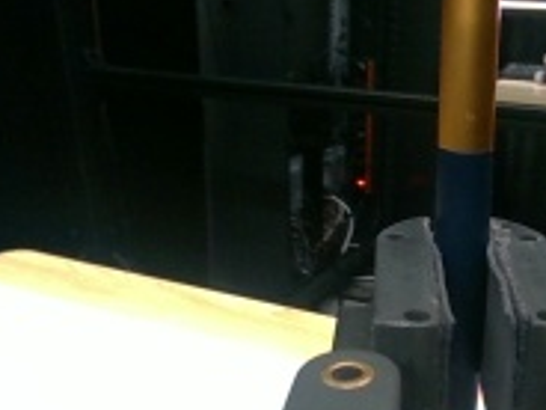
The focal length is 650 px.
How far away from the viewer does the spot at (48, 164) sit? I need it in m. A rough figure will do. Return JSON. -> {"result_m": 1.6}
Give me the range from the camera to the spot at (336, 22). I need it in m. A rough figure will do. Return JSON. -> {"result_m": 2.1}
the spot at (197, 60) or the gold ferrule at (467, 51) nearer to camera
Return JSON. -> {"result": "gold ferrule at (467, 51)"}
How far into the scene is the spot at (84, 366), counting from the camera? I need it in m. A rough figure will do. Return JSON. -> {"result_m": 0.5}
